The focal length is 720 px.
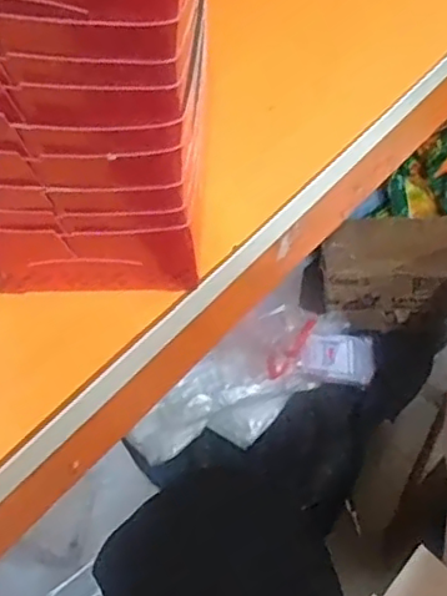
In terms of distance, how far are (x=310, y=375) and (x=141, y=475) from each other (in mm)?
287

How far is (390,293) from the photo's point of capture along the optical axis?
1.065 meters

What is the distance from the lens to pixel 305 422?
106.0cm

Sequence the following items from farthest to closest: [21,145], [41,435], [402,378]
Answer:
[402,378] > [41,435] > [21,145]

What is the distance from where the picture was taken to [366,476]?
43.33 inches

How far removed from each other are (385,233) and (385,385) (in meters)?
0.250

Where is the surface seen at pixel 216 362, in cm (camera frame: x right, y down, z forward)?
(-1.0, 9.8, 108.0)

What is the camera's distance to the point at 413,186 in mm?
1058

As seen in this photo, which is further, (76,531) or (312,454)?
(312,454)

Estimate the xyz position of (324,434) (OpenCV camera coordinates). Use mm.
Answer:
(152, 207, 1067)

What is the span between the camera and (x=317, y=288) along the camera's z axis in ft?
3.537

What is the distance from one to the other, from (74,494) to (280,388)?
1.098 ft

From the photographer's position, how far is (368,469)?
1093 millimetres

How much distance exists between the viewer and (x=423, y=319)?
1.072 meters

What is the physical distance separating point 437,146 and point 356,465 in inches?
19.72

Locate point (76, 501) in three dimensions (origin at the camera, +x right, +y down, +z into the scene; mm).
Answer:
(-179, 251, 883)

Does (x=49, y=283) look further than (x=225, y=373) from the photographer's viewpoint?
No

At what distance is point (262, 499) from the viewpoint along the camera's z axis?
102.6 cm

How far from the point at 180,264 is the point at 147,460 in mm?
683

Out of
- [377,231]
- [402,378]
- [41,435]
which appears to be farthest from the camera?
[402,378]

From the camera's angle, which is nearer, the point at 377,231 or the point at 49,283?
the point at 49,283

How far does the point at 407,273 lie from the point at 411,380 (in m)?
0.181

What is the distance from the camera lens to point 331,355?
1.073m
